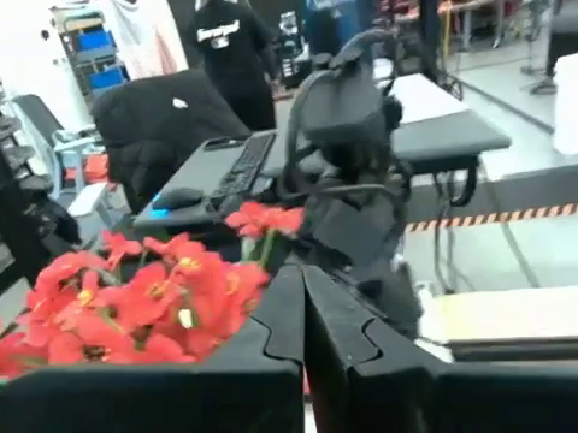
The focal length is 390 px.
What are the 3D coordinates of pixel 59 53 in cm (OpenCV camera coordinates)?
(-219.1, -155.9, 355.7)

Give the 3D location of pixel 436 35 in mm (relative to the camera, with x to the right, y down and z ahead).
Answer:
(411, -508, 1115)

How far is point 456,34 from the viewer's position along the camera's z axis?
5985 millimetres

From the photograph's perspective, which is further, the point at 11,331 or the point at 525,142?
the point at 525,142

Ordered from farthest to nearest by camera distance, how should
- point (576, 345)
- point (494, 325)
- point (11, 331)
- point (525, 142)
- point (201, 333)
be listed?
point (525, 142), point (494, 325), point (576, 345), point (11, 331), point (201, 333)

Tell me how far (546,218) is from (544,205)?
6.39 inches

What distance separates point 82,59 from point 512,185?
4.058 m

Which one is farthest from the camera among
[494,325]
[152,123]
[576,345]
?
[152,123]

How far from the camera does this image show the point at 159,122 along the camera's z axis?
1.532 meters

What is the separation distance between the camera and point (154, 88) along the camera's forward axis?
5.072ft

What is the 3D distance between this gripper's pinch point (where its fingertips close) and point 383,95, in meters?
0.222

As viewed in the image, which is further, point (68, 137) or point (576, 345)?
point (68, 137)

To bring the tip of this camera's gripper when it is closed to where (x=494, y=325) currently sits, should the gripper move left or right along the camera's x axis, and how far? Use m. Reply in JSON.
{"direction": "right", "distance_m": 0.266}

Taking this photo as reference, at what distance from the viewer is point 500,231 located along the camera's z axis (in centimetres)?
224.1

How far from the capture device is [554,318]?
52.1 centimetres

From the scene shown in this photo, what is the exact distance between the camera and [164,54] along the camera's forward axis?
3346mm

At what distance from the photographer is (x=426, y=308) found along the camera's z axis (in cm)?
57.4

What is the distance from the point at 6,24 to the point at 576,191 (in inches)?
176.92

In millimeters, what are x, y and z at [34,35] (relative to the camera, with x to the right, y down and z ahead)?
(-2297, -1636, 3340)

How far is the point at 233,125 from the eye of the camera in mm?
1578

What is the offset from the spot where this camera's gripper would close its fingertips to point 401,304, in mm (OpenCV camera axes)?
(91, 55, 223)

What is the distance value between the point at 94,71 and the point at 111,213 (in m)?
3.053

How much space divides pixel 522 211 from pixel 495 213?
14.4cm

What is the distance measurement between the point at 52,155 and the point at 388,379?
9.362 ft

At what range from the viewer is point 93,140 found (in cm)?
238.2

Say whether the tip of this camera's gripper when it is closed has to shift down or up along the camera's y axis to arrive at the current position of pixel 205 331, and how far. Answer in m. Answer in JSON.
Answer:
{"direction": "down", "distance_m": 0.041}

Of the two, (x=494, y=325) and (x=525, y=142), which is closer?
(x=494, y=325)
